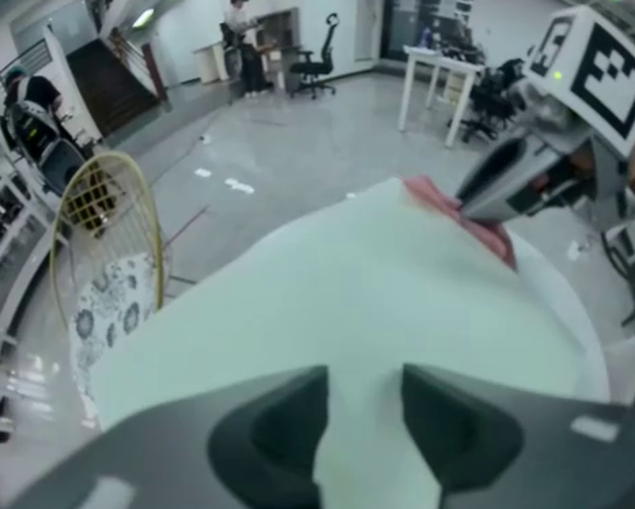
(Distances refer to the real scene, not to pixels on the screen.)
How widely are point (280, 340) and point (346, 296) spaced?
48mm

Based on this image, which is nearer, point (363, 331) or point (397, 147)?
point (363, 331)

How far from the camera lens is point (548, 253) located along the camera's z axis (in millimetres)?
829

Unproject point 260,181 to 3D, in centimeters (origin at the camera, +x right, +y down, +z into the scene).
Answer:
(-41.4, -51.3, 144.2)

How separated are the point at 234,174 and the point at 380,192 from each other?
5.335ft

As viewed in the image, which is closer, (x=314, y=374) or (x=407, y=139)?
(x=314, y=374)

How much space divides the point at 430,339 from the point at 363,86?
12.659 feet

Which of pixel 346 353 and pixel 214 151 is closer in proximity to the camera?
pixel 346 353

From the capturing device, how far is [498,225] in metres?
0.134

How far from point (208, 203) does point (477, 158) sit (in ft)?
7.525

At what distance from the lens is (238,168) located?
1.590m

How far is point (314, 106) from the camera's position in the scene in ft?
7.456

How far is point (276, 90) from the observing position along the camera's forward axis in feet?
9.216

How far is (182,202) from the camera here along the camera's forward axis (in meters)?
1.442

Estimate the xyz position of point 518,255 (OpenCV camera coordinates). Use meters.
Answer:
(0.248, -0.003, 0.180)

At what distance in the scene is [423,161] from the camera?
144.4 cm

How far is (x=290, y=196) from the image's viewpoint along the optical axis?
130.9cm

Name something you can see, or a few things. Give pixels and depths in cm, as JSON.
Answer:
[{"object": "sheet", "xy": [362, 285], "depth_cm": 12.9}]
